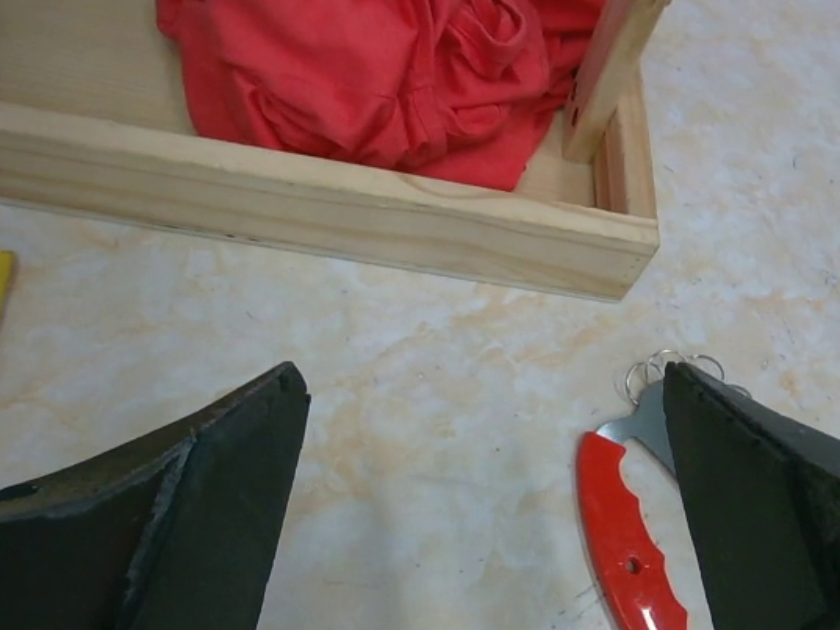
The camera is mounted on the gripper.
[INFO] the red cloth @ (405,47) forward separation from the gripper tips along the gripper's axis: 19.1 cm
[INFO] TCP lateral offset to the red cloth: 3.8 cm to the left
